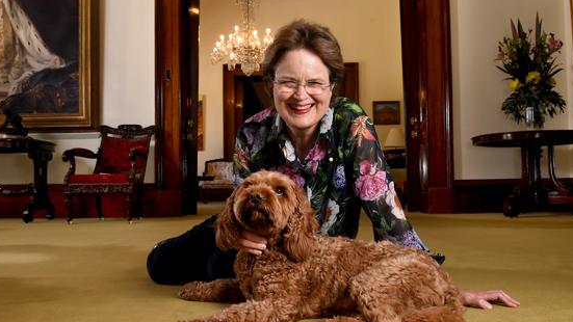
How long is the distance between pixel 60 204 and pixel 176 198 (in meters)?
1.40

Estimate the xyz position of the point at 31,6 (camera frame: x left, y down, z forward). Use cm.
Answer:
(310, -188, 638)

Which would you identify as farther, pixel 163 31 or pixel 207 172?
pixel 207 172

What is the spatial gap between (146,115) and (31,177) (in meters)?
1.61

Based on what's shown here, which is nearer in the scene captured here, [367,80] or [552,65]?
[552,65]

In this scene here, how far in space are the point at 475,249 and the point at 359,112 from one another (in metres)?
1.64

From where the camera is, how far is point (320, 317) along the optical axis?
161cm

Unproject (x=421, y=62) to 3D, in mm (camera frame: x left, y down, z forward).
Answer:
(-1598, -1161, 6285)

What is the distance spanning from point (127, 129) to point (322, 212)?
15.5ft

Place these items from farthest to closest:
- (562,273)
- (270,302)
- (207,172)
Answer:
(207,172), (562,273), (270,302)

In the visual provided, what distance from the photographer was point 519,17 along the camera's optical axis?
636 cm

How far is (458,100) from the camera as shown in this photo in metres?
6.34

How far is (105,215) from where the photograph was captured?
6.18 meters

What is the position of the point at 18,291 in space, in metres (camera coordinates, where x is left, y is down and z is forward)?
(1.08, 0.53, 2.10)

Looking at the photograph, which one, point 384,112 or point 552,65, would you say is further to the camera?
point 384,112

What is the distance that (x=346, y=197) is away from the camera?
197 centimetres

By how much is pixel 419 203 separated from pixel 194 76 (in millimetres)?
3222

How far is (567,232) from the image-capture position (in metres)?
4.04

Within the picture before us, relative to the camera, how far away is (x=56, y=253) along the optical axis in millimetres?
3176

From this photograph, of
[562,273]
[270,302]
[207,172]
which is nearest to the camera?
[270,302]

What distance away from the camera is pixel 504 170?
245 inches

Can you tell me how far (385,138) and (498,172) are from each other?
5.13 m

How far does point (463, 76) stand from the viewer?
6336mm
